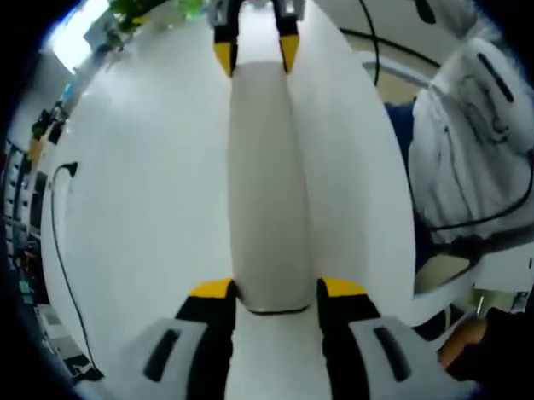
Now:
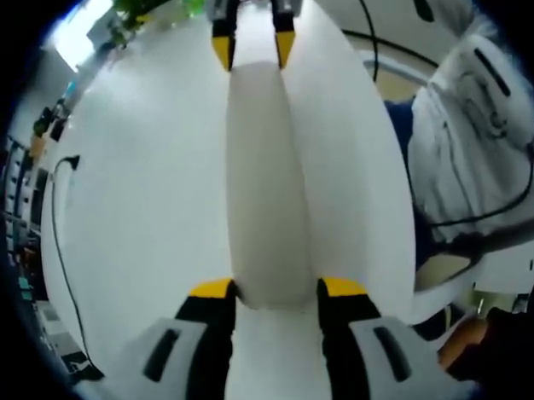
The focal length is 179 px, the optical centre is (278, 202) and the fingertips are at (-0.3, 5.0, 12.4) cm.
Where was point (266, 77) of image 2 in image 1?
[269, 79]
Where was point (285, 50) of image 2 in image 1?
[290, 55]
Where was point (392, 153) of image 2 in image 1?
[393, 158]
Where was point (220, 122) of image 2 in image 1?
[221, 127]
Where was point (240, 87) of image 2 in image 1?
[243, 89]
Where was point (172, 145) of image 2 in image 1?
[172, 151]
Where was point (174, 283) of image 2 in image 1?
[174, 284]
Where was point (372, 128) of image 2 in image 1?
[374, 134]
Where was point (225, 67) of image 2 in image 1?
[227, 72]
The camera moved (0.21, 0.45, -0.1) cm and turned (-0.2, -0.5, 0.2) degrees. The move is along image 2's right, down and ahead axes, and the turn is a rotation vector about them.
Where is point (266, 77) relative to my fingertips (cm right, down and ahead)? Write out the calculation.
Match in image 1: (269, 79)
Lens distortion: too large to triangulate
Estimated depth ≈ 14.2 cm
Right of the camera ≈ -1.1 cm
Down from the camera ≈ -12.1 cm
From the fingertips = (right, down, depth) - fingertips = (-1.1, -12.1, 14.2) - (-0.3, 5.0, 12.4) = (-0.8, -17.1, 1.8) cm
Would the fingertips close on that exact spot? no
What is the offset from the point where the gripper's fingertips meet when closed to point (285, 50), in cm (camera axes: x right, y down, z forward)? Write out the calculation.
Match in image 1: (290, 55)
Lens distortion: too large to triangulate
Estimated depth ≈ 13.7 cm
Right of the camera ≈ 0.7 cm
Down from the camera ≈ -15.9 cm
From the fingertips = (right, down, depth) - fingertips = (0.7, -15.9, 13.7) - (-0.3, 5.0, 12.4) = (1.0, -20.9, 1.3) cm
Would the fingertips close on that exact spot? no
